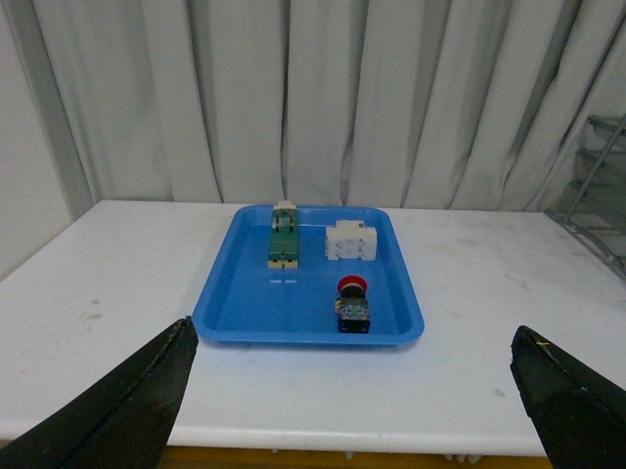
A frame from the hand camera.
Which object has the greater depth, pixel column 112, row 121 or pixel column 214, row 385?
Answer:
Farther: pixel column 112, row 121
Which object has the greater depth, pixel column 161, row 174 or pixel column 275, row 288?
Answer:
Farther: pixel column 161, row 174
Which object has the greater depth, pixel column 247, row 392 or pixel column 546, row 19?
Answer:
Farther: pixel column 546, row 19
Could you work out the distance between pixel column 112, row 121 and pixel column 247, row 392 (centimeters)?
Answer:
The distance is about 52.3cm.
Quick sanity check: pixel column 184, row 176 more than 140cm out from the camera? Write 1 for yes and 0 for no.
Answer:
0
Roughly how far is pixel column 275, row 288 from pixel column 184, row 176 in the actual scene (centimeters)?
Answer:
About 31.4cm.
